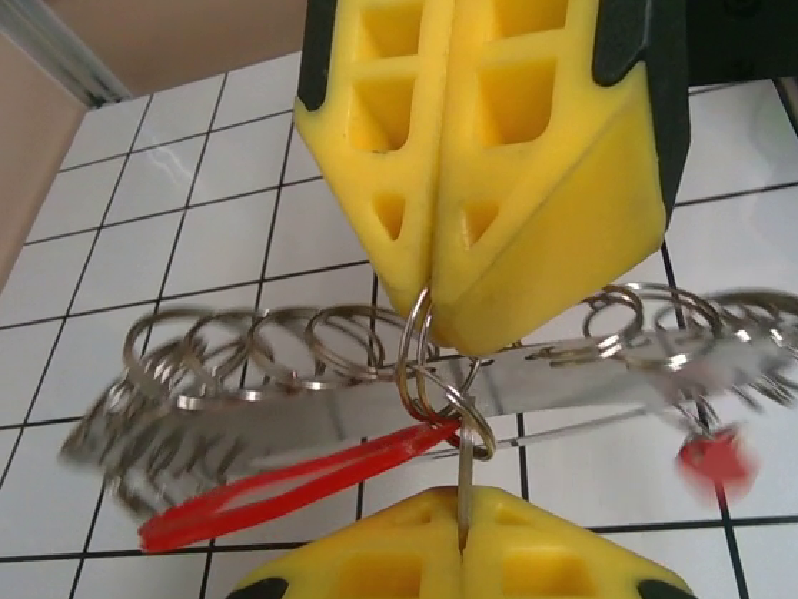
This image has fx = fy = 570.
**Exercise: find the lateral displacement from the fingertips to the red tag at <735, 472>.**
Best guess: 5.6 inches right.

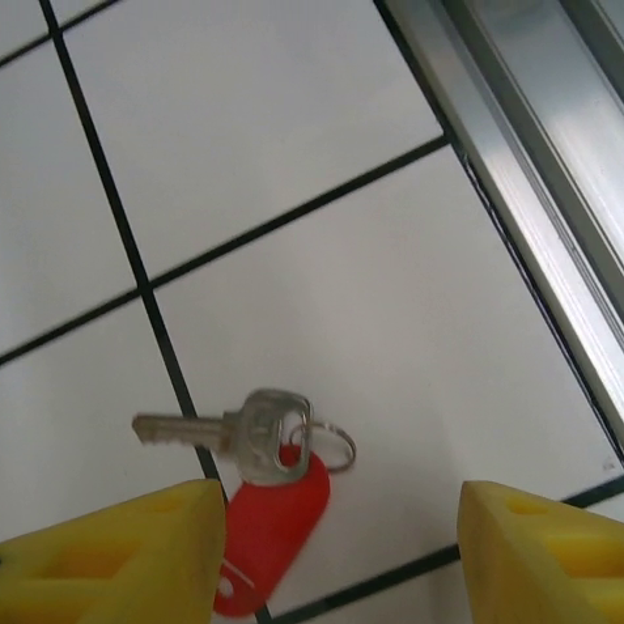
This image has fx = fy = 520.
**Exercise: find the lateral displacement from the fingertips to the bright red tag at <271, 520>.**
Best guess: 0.7 inches left.

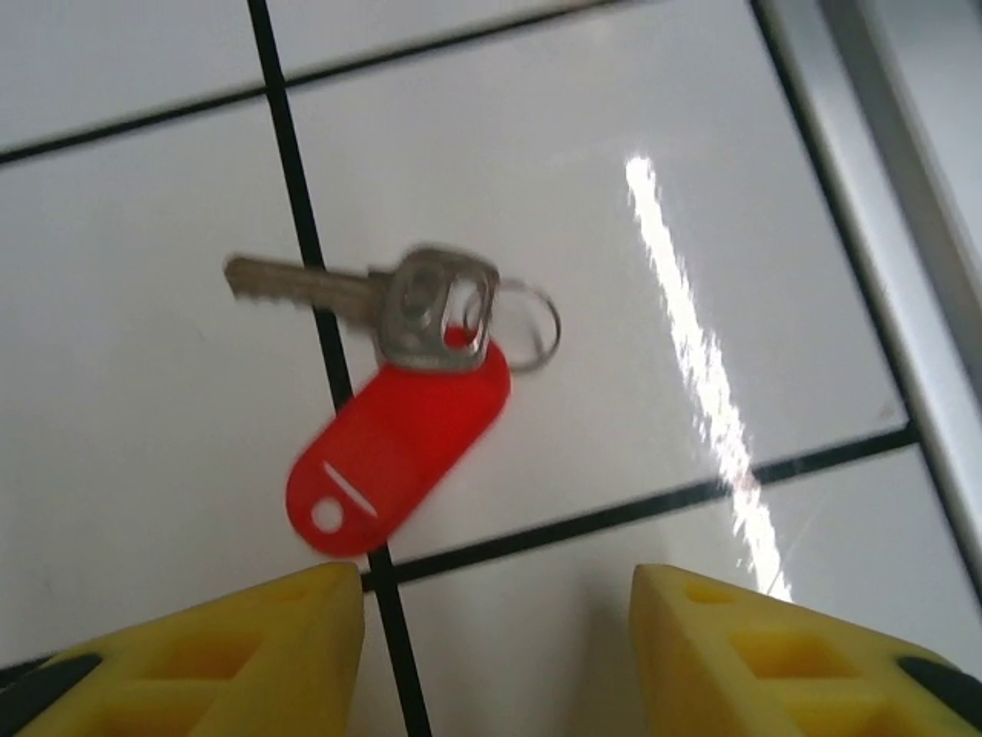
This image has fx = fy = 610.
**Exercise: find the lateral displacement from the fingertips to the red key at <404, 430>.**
Best guess: 0.7 inches left.

